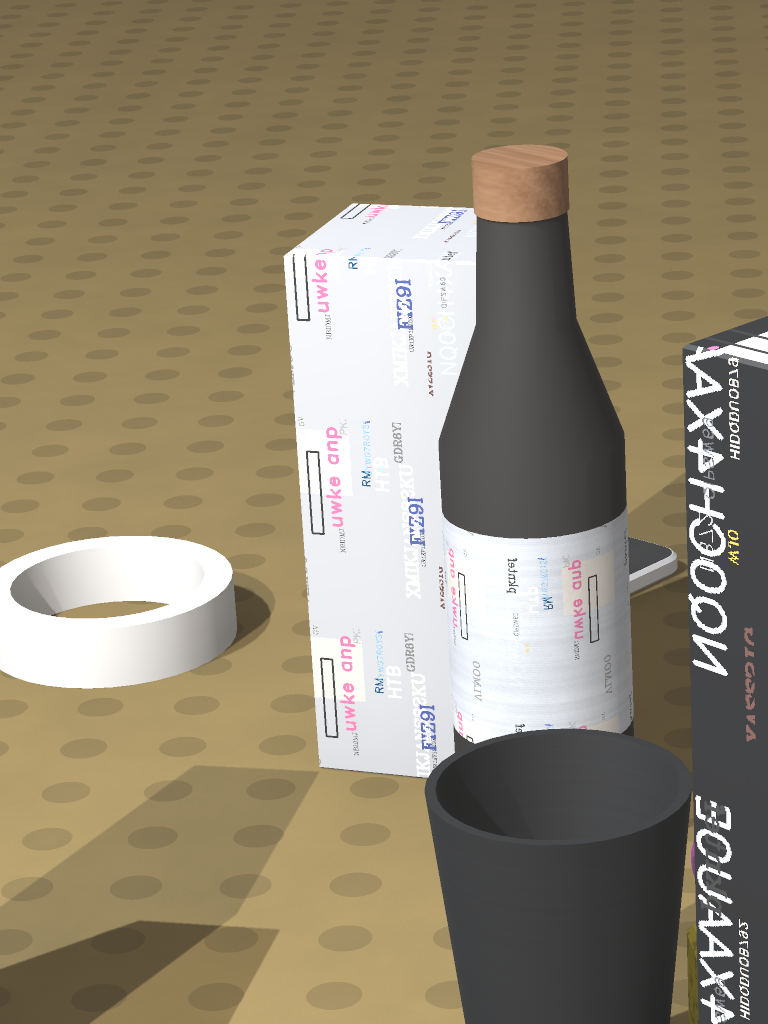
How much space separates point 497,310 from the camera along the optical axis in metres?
0.973

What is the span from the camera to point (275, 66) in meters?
2.188

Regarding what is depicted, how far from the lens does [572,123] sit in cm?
198.0

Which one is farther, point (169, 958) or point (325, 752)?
point (325, 752)

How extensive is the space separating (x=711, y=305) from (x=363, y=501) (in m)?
0.575

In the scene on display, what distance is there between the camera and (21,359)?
1.576m

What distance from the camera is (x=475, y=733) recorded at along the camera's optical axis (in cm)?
101.7

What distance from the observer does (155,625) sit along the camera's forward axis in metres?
1.176

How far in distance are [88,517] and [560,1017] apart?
565mm

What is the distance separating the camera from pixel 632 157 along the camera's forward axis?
1890 millimetres

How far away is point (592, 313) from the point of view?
1.594 meters

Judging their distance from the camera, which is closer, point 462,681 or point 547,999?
point 547,999

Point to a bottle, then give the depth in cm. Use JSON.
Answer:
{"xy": [532, 480], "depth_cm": 97.5}

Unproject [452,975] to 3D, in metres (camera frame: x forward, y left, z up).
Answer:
(0.957, -0.021, -0.142)

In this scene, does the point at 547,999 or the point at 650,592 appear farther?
the point at 650,592

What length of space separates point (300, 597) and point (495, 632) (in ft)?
0.872

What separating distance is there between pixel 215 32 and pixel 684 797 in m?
1.553

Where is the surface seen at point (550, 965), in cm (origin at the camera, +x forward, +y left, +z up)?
(82.7, -4.4, -12.0)
